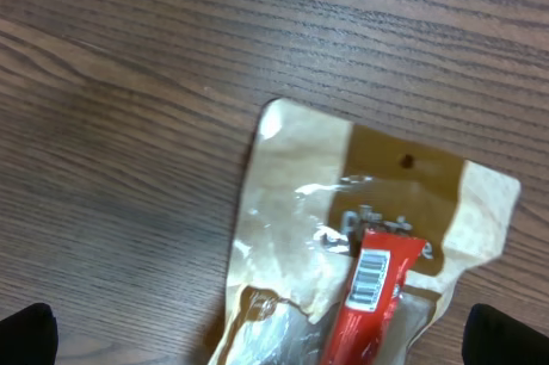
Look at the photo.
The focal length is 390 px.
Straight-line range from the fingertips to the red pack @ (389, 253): 0.119 meters.
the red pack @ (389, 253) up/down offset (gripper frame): 0.042 meters down.
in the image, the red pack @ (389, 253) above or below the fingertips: Above.
